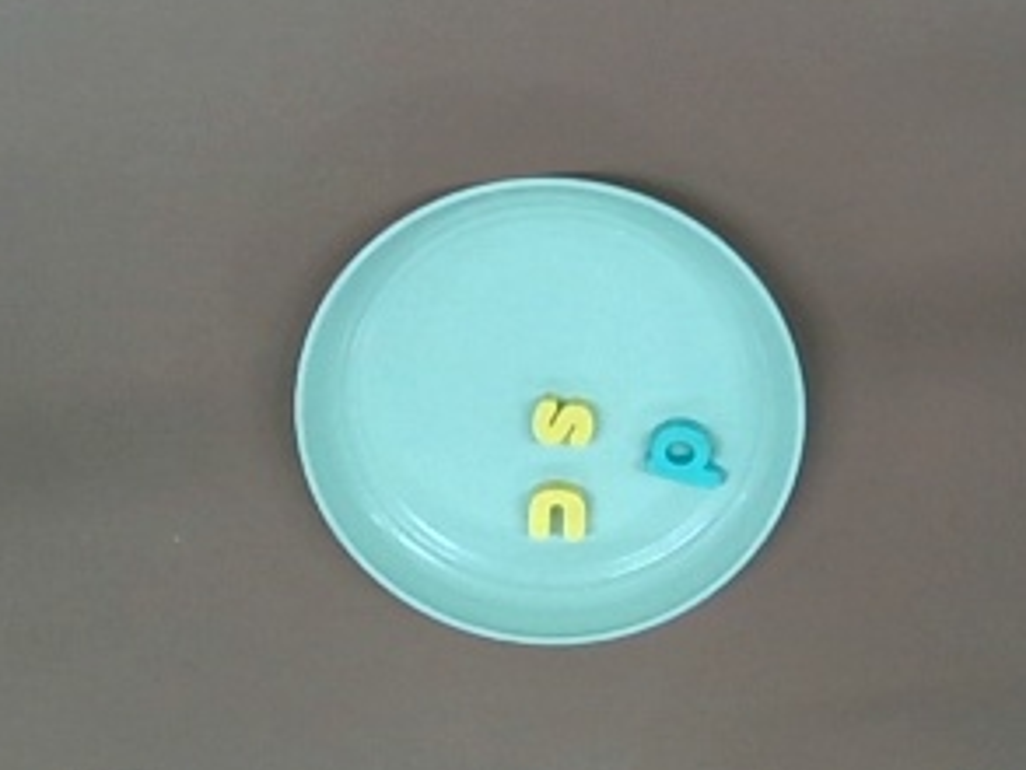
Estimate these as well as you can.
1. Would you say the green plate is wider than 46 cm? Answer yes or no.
No.
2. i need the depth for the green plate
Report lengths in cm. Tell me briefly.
Somewhere near 53.8 cm.
